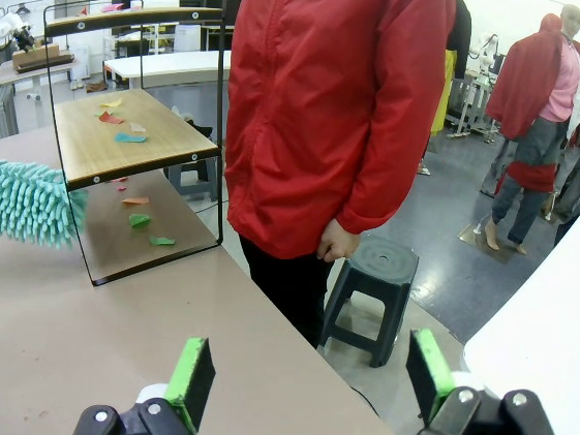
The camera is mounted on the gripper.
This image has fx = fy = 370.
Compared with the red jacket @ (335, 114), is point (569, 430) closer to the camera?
yep
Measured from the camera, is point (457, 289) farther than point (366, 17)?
yep
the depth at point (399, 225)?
230.2 centimeters
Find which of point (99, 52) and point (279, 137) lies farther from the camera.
point (99, 52)
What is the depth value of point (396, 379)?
129.8 centimeters
